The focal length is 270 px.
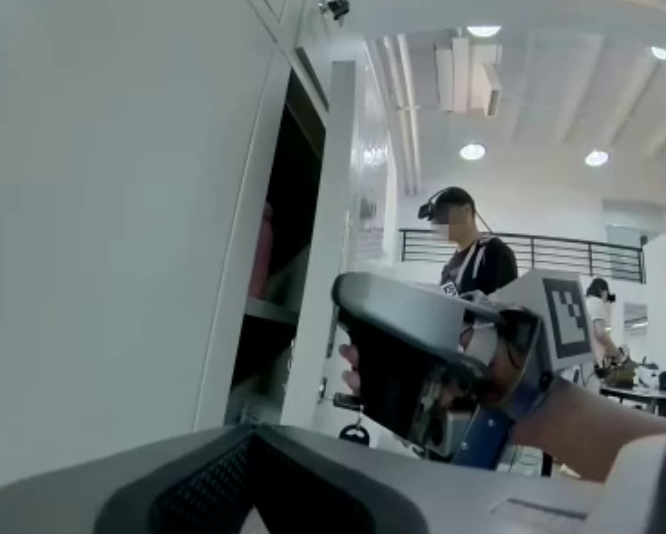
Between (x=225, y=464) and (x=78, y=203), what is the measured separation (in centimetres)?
10.6

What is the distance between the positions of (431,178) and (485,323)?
631.4 cm

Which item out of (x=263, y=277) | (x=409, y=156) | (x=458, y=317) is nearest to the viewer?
(x=458, y=317)

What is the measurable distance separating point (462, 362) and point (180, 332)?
15.8 cm

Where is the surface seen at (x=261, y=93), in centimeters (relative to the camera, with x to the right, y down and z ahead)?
(-4.6, -13.1, 18.3)

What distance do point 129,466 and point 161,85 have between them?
15.5cm

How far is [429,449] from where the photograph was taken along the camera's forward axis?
0.550ft

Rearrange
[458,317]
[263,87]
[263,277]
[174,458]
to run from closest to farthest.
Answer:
[174,458] < [458,317] < [263,87] < [263,277]

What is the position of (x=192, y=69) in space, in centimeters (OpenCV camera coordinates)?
(-6.7, -10.9, 11.8)

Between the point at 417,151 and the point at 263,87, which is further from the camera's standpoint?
the point at 417,151

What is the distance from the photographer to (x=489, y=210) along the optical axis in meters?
5.412

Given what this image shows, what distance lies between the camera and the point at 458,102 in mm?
4429

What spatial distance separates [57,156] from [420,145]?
6.225m

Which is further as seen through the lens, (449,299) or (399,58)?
(399,58)

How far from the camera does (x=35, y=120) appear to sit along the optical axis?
50 millimetres

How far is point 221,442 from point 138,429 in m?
0.054

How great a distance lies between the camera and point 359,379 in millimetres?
195

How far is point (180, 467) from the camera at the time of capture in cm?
5.6

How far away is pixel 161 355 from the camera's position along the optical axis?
0.107m

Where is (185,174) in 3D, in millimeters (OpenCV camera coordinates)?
(-70, -48, 119)

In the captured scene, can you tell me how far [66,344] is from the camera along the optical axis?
0.208ft

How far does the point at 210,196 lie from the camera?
138 millimetres

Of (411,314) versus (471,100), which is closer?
(411,314)
